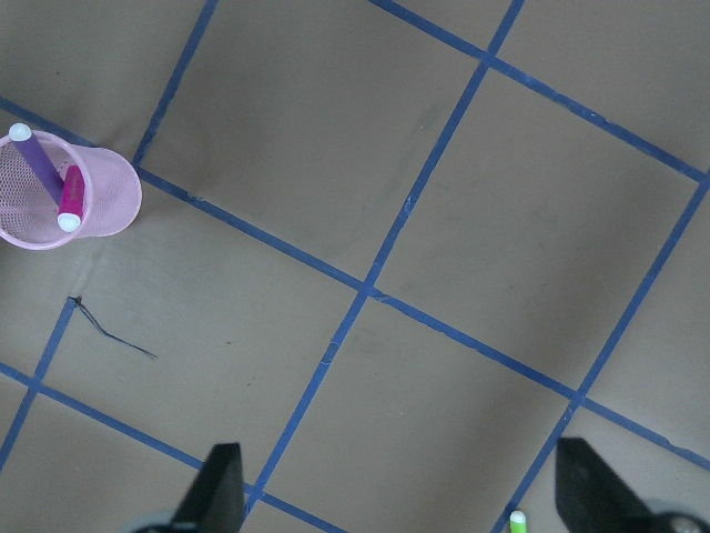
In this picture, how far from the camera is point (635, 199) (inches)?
About 19.2 inches from the camera.

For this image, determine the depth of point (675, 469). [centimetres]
About 52.3 centimetres.

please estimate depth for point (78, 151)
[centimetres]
It's roughly 39.1 centimetres from the lens.

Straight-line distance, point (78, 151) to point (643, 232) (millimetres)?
About 499 millimetres apart.

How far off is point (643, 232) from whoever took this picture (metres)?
About 0.491 metres from the camera.

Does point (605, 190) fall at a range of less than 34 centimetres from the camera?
no

